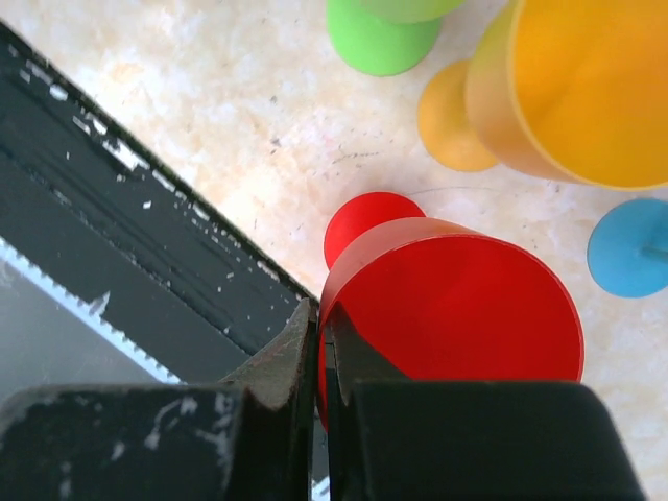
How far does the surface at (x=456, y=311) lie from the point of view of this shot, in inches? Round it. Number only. 6
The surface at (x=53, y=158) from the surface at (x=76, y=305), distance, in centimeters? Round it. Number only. 11
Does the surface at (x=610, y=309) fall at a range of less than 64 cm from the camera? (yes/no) Yes
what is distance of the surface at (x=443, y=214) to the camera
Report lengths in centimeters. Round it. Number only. 30
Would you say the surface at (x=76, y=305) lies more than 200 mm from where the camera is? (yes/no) Yes
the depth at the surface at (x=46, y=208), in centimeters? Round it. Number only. 29
